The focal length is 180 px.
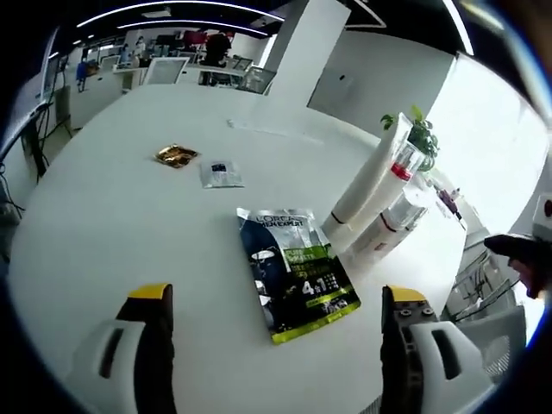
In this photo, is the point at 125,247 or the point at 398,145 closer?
the point at 125,247

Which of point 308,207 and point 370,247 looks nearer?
point 370,247

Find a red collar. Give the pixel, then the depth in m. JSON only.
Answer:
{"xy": [401, 170], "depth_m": 0.201}

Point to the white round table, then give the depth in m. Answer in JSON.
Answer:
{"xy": [129, 224], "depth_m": 0.155}

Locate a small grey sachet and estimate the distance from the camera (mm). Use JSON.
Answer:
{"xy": [221, 172], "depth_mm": 271}

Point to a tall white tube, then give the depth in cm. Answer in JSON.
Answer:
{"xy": [371, 181], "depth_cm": 18.4}

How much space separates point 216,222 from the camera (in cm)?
20.5

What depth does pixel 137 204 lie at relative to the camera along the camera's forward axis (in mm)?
176

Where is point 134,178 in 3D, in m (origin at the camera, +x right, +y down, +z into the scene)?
(-0.210, -0.042, 0.202)

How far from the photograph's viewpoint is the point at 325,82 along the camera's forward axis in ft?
9.559

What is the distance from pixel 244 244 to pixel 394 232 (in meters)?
0.169

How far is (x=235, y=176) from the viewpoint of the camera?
276 millimetres

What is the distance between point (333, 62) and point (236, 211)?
394.4 cm

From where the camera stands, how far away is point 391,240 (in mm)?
186

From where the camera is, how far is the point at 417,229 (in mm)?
381

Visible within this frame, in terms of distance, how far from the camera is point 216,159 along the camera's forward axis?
0.292 metres

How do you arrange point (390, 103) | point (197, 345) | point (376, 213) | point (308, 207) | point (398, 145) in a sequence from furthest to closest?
1. point (390, 103)
2. point (308, 207)
3. point (376, 213)
4. point (398, 145)
5. point (197, 345)

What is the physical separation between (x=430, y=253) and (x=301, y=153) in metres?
0.420

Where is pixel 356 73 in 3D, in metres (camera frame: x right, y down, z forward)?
(1.355, -2.336, 2.343)

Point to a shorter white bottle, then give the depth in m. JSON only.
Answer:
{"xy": [395, 222], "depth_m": 0.169}

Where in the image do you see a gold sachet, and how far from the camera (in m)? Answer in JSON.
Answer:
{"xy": [177, 156], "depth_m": 0.264}

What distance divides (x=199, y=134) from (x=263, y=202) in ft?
0.746

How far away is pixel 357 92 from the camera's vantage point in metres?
2.431
